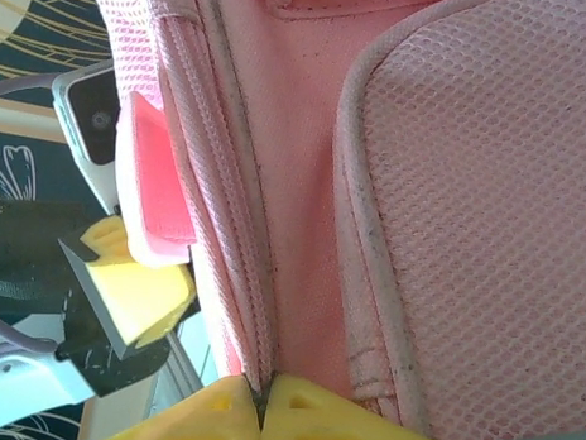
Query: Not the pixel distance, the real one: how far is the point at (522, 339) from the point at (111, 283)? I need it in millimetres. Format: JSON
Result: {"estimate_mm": 131}
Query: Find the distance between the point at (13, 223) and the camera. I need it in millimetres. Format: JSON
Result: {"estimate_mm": 276}
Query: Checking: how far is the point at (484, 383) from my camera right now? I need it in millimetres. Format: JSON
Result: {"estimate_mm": 97}
